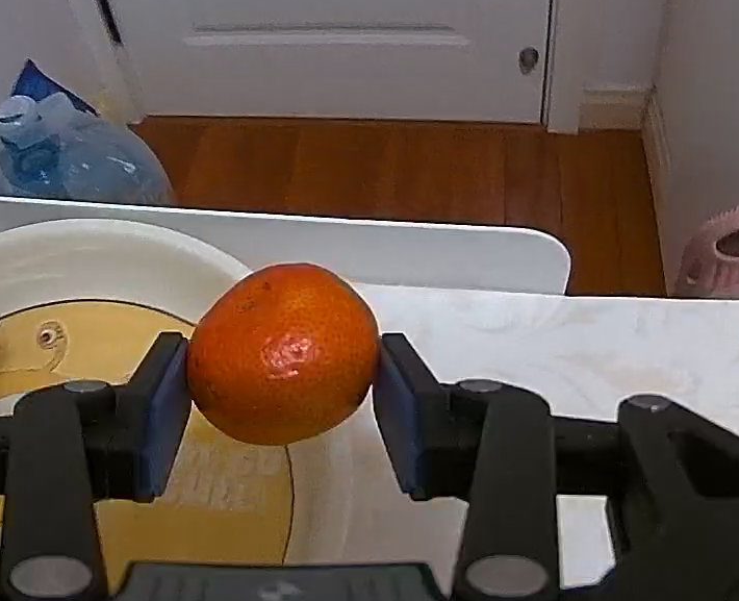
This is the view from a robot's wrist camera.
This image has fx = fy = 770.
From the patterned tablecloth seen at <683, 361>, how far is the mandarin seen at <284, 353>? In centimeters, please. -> 18.3 centimeters
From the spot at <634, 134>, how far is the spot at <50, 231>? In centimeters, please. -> 125.5 centimeters
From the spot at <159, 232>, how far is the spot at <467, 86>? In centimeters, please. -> 112.0 centimeters
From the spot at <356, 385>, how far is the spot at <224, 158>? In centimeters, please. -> 130.9 centimeters
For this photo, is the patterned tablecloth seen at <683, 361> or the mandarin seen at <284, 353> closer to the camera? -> That would be the mandarin.
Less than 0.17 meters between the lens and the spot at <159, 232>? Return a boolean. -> false
